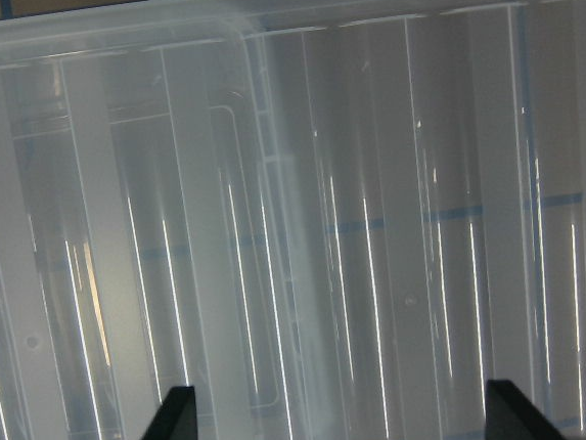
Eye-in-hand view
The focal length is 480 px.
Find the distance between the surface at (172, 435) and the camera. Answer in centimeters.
It's roughly 12.1 cm from the lens.
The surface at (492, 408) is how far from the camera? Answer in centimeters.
The depth is 14.0 cm.
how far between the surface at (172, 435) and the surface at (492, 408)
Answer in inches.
Looks like 3.6 in.
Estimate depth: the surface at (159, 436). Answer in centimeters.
Depth: 11.8 cm.
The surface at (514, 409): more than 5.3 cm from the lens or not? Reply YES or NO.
YES.
